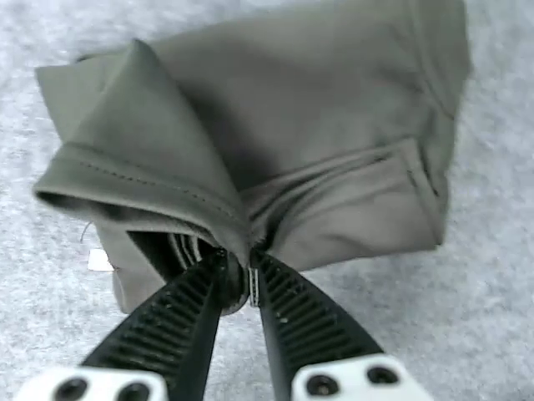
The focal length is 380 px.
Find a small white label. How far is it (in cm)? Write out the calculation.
Position in the image: (98, 261)
Edge pixels: (100, 248), (100, 271)
Apparent size = 271 - 248 = 23 px
Actual size ≈ 1.5 cm
Depth = focal length × actual size / apparent size = 380 × 1.5 / 23 = 24.8 cm
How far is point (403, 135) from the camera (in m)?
0.209
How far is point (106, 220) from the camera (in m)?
0.137
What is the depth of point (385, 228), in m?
0.217
